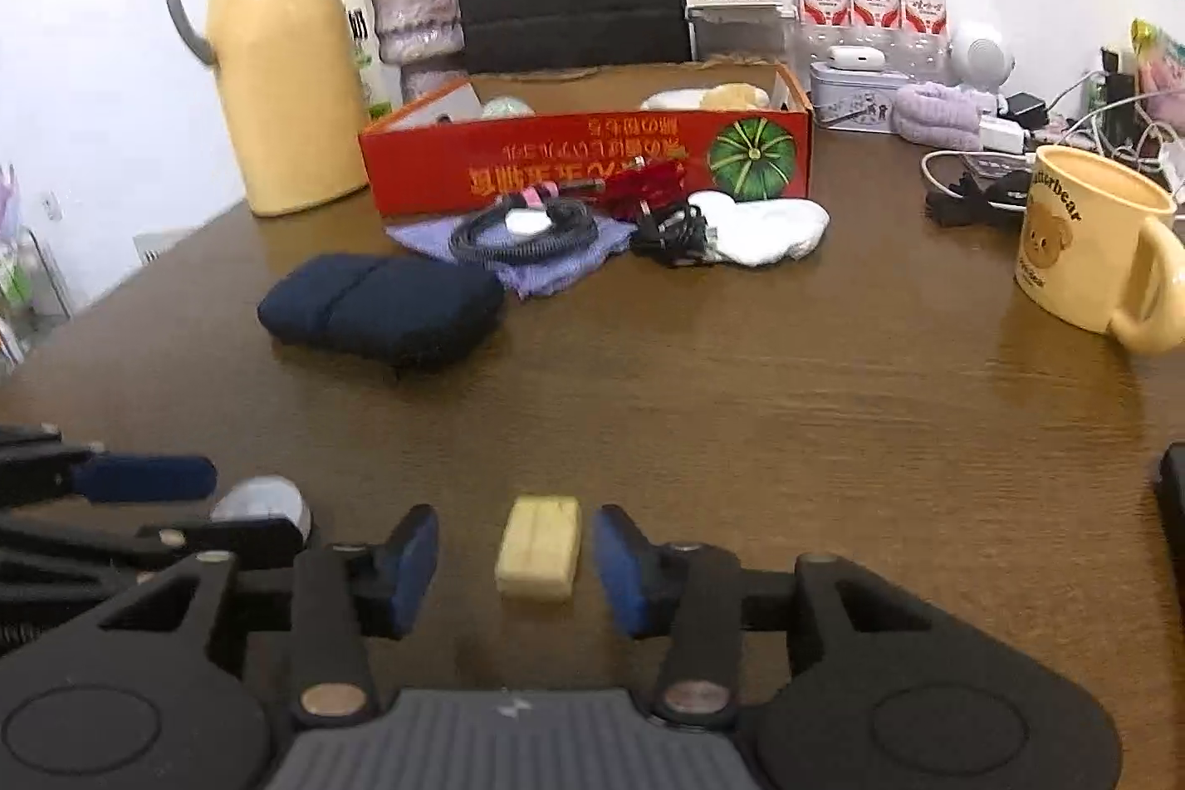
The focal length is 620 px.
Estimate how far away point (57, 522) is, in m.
0.230
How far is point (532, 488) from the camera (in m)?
0.217
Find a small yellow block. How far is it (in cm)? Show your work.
Pixel: (538, 545)
Edge pixels: (501, 540), (578, 555)
Span in the image = √((578 − 501)² + (555 − 540)²) = 78 px
Actual span ≈ 2.4 cm
Depth = focal length × actual span / span in the image = 620 × 2.4 / 78 = 19.1 cm
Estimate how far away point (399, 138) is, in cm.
43.0
